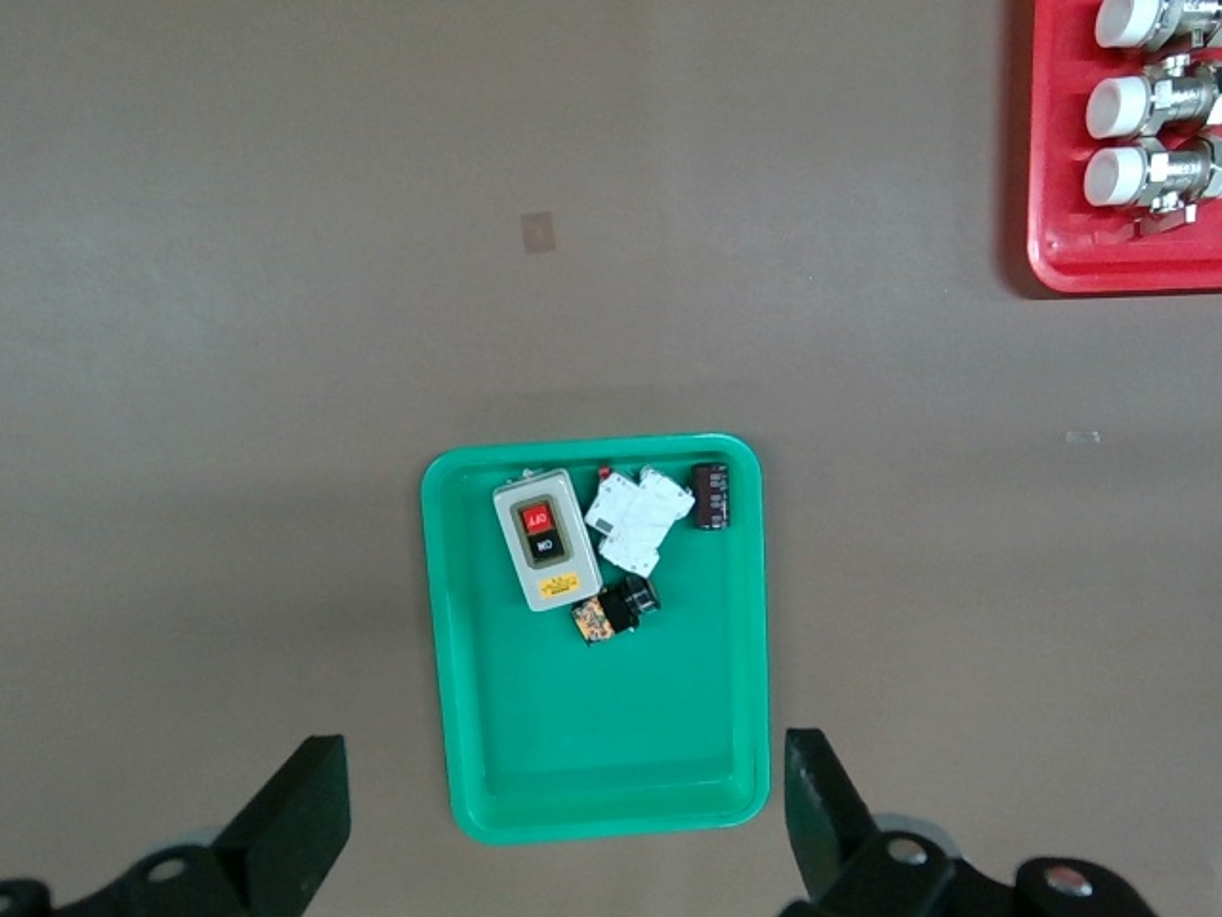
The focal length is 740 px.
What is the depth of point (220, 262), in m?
0.560
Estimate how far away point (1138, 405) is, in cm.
60.7
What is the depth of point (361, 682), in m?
0.615
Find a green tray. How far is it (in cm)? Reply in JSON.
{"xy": [590, 744], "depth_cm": 62.9}
